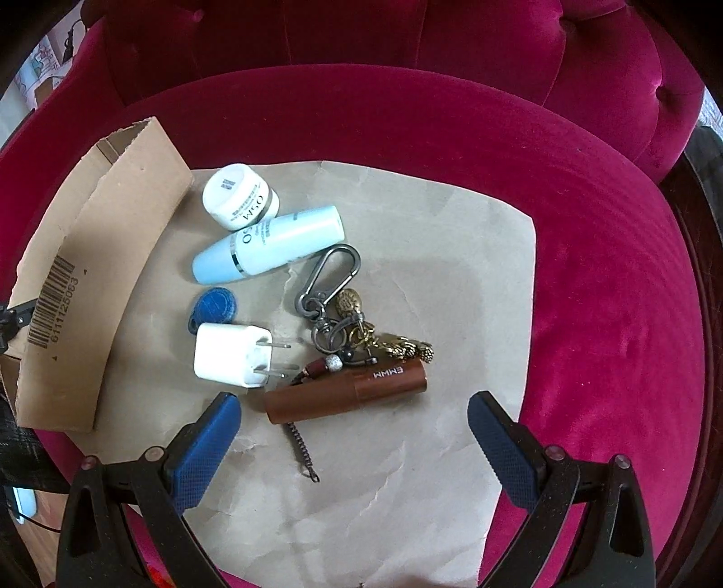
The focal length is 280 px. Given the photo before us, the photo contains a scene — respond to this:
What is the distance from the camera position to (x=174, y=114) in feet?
0.75

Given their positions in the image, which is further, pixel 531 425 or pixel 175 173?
pixel 175 173

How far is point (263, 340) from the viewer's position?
0.13 metres

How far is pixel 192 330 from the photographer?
13.8 centimetres

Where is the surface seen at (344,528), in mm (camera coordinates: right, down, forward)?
(-6, 101, 101)

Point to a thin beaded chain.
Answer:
(302, 450)

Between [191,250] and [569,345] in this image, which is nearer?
[569,345]

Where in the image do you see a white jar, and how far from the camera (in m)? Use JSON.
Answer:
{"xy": [240, 196], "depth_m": 0.131}

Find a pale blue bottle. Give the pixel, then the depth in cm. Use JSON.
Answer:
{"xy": [269, 251], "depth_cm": 13.3}

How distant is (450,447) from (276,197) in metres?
0.17

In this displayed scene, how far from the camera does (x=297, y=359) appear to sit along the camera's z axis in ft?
0.44

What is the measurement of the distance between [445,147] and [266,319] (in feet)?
0.57

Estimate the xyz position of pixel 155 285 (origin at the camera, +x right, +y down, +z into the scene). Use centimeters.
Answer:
(-13.6, -1.8, 15.1)

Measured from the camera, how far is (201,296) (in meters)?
0.14

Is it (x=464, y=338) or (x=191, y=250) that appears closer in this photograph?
(x=464, y=338)

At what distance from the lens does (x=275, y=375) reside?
129mm

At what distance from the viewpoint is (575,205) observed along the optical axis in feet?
0.53

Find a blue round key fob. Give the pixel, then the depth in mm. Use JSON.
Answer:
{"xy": [215, 305], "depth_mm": 142}

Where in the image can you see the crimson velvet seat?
(610, 272)

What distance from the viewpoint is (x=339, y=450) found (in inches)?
4.63

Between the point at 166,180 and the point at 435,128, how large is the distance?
0.681 ft

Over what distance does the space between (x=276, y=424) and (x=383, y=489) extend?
0.06 m

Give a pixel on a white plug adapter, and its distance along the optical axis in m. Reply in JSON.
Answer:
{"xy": [233, 356], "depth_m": 0.113}
